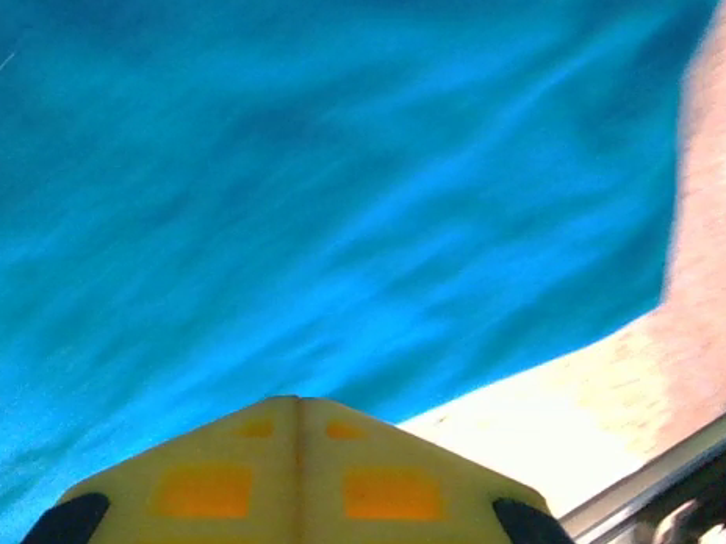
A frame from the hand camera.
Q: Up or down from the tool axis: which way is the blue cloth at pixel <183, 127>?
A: up
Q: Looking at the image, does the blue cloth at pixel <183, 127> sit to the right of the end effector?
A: no
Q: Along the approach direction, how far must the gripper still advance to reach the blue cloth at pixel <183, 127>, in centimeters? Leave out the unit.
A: 6.5
